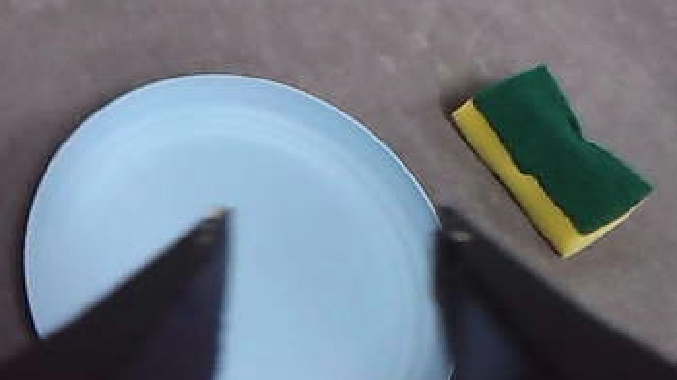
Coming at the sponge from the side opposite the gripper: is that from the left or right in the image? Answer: right
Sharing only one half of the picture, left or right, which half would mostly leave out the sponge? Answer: left
